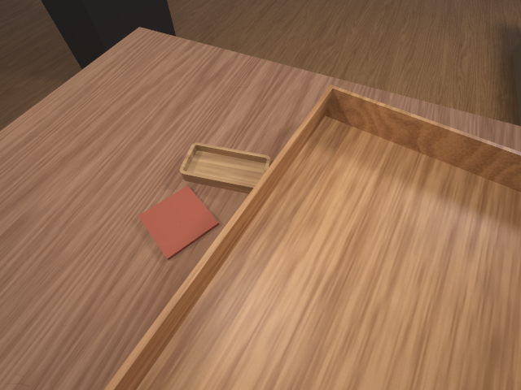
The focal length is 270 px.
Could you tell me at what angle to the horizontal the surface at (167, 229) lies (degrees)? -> Around 0°
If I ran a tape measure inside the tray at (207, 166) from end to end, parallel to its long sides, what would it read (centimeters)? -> Around 7.1cm
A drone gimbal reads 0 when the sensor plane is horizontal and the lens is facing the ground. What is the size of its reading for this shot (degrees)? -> Around 32°
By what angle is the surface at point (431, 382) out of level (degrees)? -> Around 0°
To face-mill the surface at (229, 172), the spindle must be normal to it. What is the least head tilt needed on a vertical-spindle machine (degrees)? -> Around 0°
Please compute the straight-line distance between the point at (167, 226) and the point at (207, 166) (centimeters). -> Around 6.8cm
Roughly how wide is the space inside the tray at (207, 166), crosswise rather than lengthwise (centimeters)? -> Around 3.2cm
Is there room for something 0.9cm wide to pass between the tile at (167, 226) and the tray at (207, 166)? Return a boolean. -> False
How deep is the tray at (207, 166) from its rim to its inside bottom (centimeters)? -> Around 0.8cm
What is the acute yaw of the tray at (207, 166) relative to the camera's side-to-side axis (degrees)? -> Around 13°
